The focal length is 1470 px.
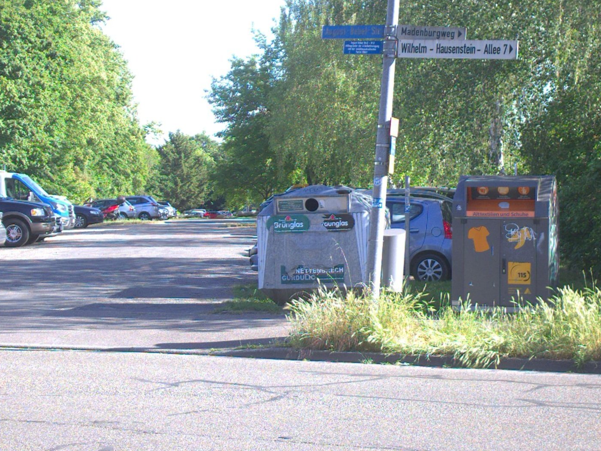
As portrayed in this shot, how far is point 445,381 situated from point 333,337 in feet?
7.44

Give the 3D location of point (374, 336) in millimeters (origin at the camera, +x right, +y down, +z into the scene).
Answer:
(782, 1162, 15434)

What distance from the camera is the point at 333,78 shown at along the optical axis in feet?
194

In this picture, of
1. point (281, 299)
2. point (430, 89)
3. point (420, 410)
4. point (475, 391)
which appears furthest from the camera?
point (430, 89)

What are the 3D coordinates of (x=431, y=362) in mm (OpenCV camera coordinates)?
(1334, 1389, 14979)

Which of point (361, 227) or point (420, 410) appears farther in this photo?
point (361, 227)

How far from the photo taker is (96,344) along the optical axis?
1684 centimetres

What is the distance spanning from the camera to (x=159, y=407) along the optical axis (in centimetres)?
1133

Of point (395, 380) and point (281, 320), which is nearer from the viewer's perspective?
point (395, 380)

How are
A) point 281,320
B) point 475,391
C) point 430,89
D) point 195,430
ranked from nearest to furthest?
point 195,430
point 475,391
point 281,320
point 430,89

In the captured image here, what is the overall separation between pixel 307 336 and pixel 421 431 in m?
5.79

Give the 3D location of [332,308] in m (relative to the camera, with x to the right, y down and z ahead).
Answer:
(0.35, 0.90, 15.93)

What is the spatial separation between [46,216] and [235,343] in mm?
24300

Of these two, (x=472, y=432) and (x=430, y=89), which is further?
(x=430, y=89)

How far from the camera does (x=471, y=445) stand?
371 inches

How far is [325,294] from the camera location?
19220mm

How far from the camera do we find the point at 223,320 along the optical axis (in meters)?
18.7

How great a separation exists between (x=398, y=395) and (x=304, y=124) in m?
48.1

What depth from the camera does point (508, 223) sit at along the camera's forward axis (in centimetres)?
1829

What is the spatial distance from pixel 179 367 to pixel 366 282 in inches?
198

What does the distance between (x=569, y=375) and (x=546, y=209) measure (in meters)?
4.38

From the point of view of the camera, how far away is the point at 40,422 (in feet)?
33.6

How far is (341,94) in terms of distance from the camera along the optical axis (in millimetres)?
60496
